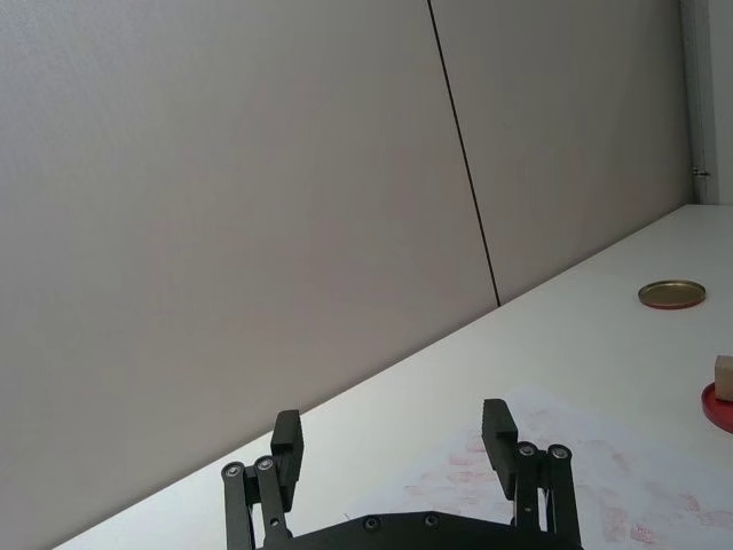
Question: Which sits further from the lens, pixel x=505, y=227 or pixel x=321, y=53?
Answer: Pixel x=505, y=227

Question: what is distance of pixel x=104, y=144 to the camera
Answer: Approx. 400 mm

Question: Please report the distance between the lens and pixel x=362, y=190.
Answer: Approx. 518 mm

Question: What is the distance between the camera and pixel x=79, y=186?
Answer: Approx. 397 mm

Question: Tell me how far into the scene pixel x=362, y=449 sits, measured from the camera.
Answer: Approx. 425 mm

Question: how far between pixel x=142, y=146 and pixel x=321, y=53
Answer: Approx. 205 mm

